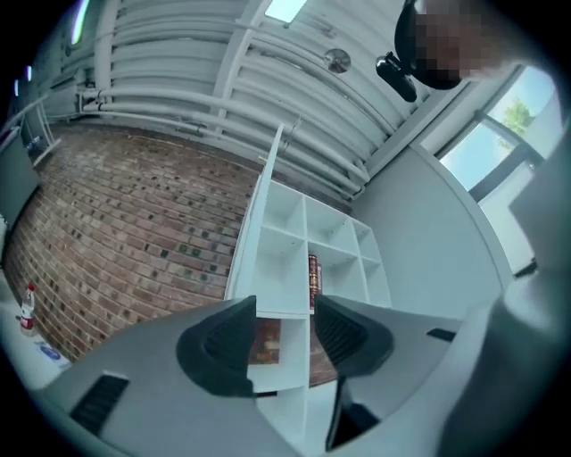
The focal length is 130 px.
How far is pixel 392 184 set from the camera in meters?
1.250

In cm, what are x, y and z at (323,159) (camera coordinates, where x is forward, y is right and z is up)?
(148.8, 44.4, 83.3)

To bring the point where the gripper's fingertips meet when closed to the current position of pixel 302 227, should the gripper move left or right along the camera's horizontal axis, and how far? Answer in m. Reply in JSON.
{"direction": "right", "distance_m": 0.076}

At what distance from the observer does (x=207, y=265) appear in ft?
2.128

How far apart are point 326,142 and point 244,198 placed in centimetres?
123.3

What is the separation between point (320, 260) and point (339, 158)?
1.007m

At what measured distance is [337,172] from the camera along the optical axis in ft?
4.353

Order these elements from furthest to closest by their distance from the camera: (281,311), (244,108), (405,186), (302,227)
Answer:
(405,186) → (244,108) → (302,227) → (281,311)

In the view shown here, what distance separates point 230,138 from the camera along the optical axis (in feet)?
3.577

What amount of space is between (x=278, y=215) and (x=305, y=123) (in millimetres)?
1170

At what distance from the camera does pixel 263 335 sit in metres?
0.579

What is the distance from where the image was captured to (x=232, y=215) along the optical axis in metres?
0.879

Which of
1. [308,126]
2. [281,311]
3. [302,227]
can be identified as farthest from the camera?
[308,126]

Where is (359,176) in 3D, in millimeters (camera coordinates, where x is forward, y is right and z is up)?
(1308, 801, 568)

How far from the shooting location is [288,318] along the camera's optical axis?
0.432m

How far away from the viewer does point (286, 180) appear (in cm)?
138.9

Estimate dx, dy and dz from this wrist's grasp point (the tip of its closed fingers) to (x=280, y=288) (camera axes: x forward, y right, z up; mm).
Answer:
(567, -40, -269)

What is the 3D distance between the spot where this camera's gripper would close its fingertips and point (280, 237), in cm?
51.1

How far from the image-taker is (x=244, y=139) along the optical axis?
1.162 meters

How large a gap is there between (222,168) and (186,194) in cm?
42.9

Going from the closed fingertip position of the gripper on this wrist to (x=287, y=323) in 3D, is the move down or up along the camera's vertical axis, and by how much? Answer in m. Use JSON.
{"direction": "down", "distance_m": 0.380}

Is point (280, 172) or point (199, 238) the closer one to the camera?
point (199, 238)

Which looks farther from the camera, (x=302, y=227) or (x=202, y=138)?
(x=202, y=138)

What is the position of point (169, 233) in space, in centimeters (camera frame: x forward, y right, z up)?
(62.4, -66.4, -3.0)

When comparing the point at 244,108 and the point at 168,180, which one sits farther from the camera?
the point at 244,108

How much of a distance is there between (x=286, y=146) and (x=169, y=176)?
1.025m

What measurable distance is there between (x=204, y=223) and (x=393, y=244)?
5.178 feet
